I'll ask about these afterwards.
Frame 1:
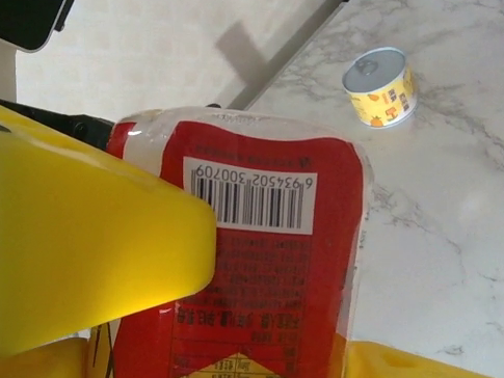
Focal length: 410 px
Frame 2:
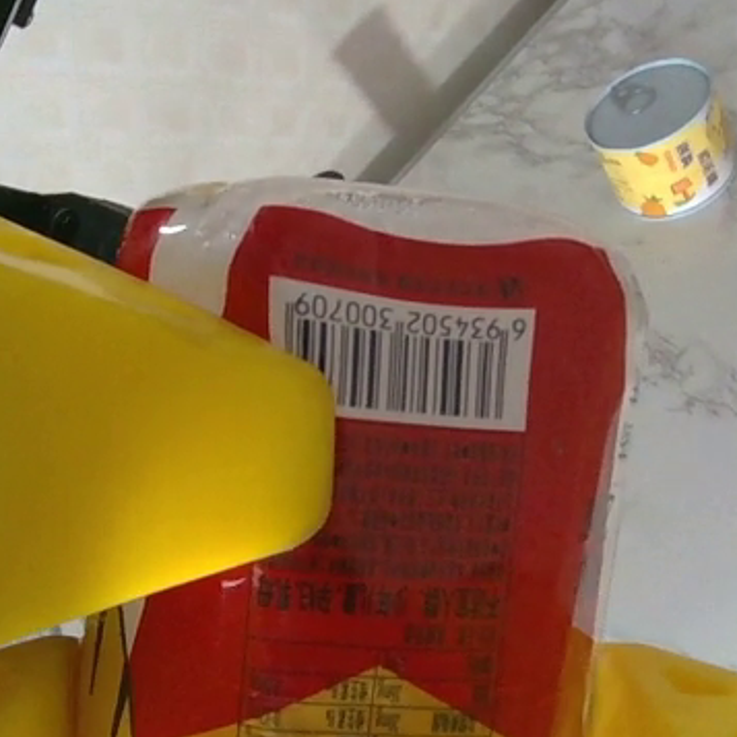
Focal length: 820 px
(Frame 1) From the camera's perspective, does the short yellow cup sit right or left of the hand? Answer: right
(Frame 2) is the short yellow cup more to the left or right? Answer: right
